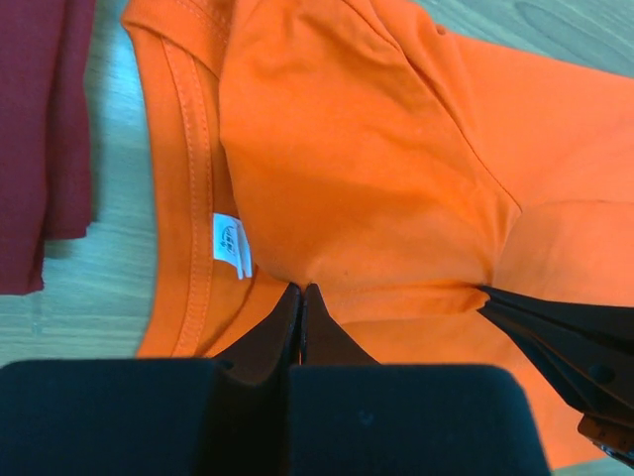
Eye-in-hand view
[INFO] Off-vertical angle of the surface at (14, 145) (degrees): 76
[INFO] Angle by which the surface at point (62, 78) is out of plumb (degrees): 43
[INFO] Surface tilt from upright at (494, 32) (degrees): 90
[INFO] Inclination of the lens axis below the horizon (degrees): 66
